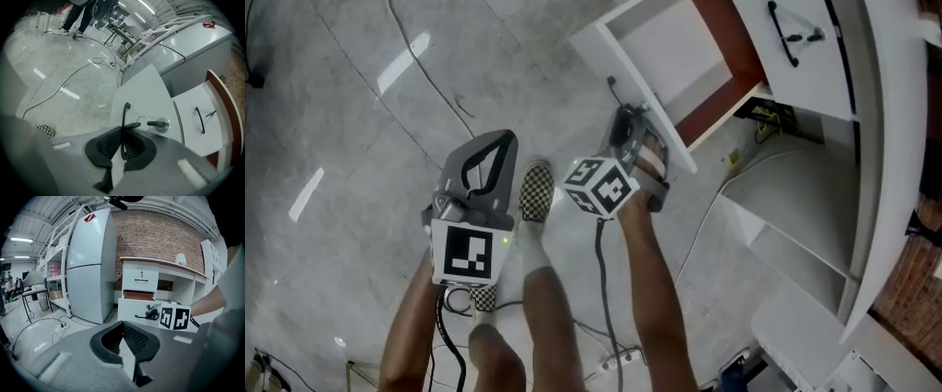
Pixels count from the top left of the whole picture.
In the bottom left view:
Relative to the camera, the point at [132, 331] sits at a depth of 8cm.
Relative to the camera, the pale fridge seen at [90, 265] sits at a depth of 48cm.
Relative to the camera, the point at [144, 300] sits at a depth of 28cm.
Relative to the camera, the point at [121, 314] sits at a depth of 31cm.
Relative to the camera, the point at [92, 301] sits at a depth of 57cm.
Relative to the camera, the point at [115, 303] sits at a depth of 116cm.
